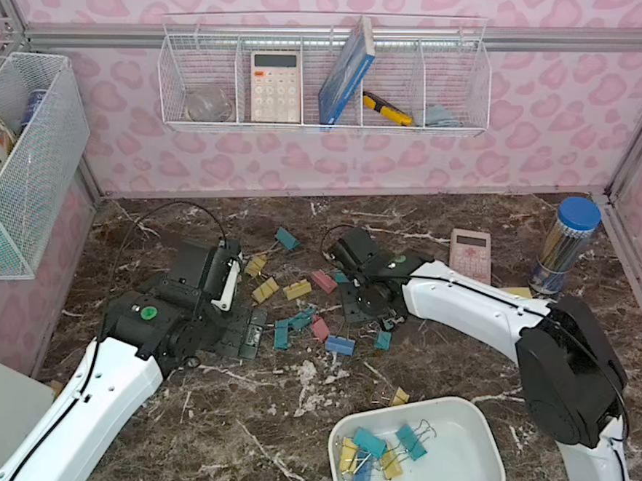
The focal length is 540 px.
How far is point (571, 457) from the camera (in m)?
0.59
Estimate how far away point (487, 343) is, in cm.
61.9
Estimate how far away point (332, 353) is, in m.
0.98
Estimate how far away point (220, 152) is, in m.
1.19
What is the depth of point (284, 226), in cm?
117.0
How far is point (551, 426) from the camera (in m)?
0.56
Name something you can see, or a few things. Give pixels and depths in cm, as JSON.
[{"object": "pencil jar blue lid", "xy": [578, 217], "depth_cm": 92.7}]
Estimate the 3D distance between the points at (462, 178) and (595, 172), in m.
0.30
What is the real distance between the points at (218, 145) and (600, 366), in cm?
86.9
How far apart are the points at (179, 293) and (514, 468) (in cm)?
60.4
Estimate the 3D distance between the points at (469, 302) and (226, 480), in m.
0.49
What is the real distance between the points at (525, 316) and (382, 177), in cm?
71.5
